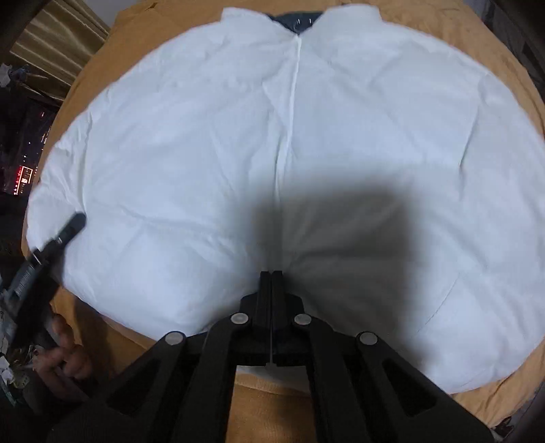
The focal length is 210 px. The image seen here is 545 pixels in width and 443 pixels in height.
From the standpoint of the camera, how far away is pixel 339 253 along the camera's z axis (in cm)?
10.6

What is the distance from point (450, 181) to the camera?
95 mm

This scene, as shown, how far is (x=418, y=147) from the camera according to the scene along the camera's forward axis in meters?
0.106

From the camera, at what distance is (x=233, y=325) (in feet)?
0.229

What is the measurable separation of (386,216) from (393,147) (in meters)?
0.045

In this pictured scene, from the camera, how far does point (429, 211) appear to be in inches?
3.80

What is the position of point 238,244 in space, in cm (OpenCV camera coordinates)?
(-1.7, 1.0, 11.7)

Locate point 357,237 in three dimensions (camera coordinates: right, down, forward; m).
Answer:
(0.046, 0.005, 0.104)

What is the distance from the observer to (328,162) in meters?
0.112

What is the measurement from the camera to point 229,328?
6.8 cm

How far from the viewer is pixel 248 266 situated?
0.115 m

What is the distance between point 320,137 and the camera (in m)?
0.117

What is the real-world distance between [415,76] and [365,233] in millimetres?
151

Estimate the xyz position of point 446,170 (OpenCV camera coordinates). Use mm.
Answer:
(114, -37, 98)

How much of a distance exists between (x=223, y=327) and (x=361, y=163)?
107 mm
